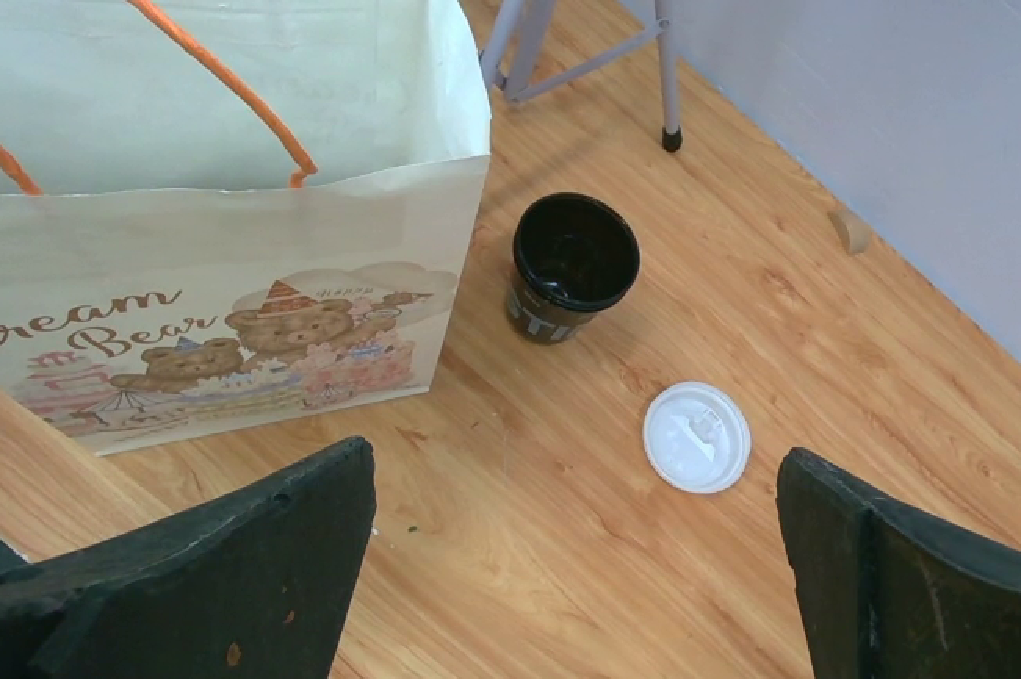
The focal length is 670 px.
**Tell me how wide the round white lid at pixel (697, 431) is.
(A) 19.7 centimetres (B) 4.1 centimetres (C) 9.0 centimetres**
(C) 9.0 centimetres

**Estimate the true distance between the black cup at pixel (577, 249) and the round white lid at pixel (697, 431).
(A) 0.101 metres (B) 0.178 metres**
(B) 0.178 metres

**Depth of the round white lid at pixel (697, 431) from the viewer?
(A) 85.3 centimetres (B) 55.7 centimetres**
(B) 55.7 centimetres

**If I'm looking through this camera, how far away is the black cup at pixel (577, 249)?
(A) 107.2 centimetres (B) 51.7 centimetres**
(B) 51.7 centimetres

